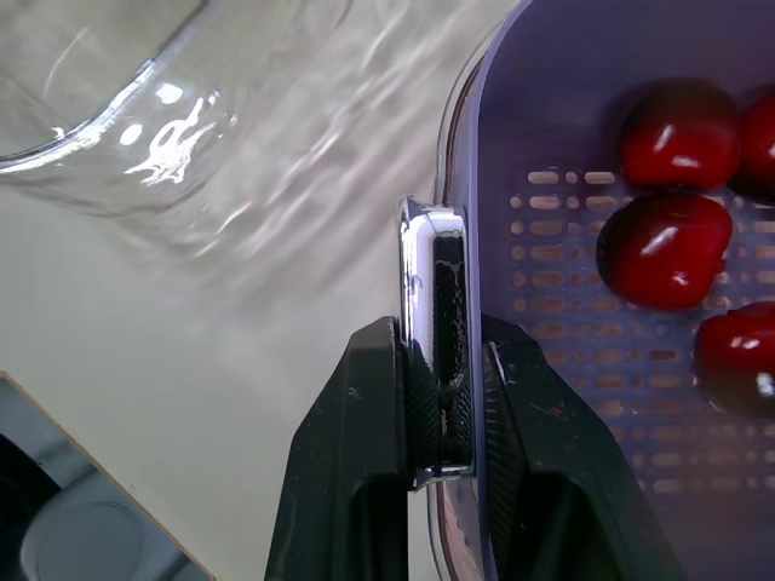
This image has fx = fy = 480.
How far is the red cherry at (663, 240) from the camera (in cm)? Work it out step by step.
Real size ~ 3.2 cm
Opposite edges: (648, 306), (674, 194)
Size in pixels = sqrt((674 - 648)**2 + (306 - 194)**2) = 115 px
Depth = focal length * real size / size in pixels = 480 * 3.2 / 115 = 13.4 cm
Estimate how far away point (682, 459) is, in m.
0.15
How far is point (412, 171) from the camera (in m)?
0.17
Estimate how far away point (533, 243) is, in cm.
14.7
